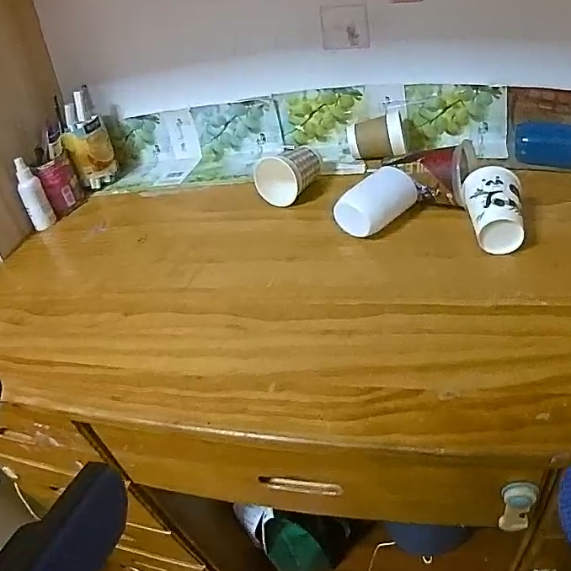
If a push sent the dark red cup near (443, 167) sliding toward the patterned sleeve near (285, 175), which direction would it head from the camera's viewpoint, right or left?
left
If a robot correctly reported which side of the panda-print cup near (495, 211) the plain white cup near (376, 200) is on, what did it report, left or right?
left
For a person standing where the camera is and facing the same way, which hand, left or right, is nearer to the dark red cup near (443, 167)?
right
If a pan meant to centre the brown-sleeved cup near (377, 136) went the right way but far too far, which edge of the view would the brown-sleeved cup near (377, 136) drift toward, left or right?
left
